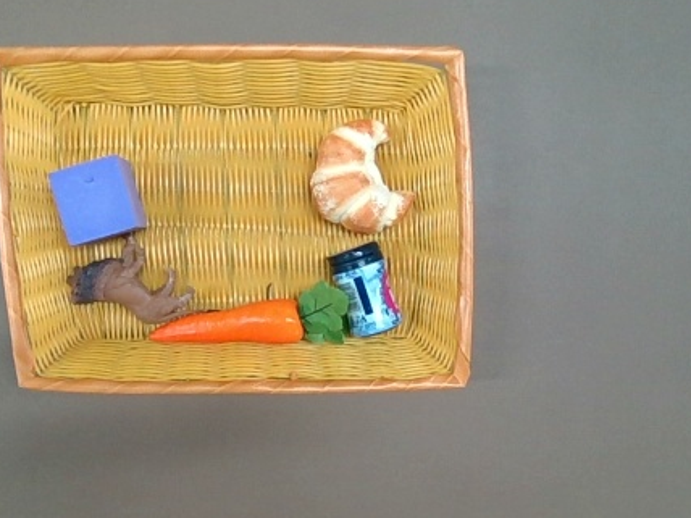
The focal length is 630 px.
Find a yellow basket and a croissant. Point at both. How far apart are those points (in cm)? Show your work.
Yellow basket: at (218, 128), depth ≈ 55.9 cm
Croissant: at (354, 197), depth ≈ 53.5 cm
Difference across the image ≈ 13.7 cm
Depth difference = 55.9 − 53.5 = 2.4 cm
Total distance = √(difference across the image² + depth difference²) = √(13.7² + 2.4²) = 13.9 cm
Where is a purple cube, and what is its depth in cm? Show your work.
Pixel: (96, 192)
Edge pixels: (59, 210), (137, 188)
Apparent size = √((137 − 59)² + (210 − 188)²) = 81 px
Real size ≈ 6.5 cm
Distance from the camera = focal length × real size / apparent size = 630 × 6.5 / 81 = 50.6 cm
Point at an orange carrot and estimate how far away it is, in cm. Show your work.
Pixel: (272, 321)
Edge pixels: (171, 321), (301, 321)
Apparent size = 301 − 171 = 130 px
Real size ≈ 11.8 cm
Distance from the camera = focal length × real size / apparent size = 630 × 11.8 / 130 = 57.2 cm
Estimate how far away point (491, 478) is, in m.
0.608
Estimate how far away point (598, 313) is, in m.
0.592
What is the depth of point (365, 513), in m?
0.608
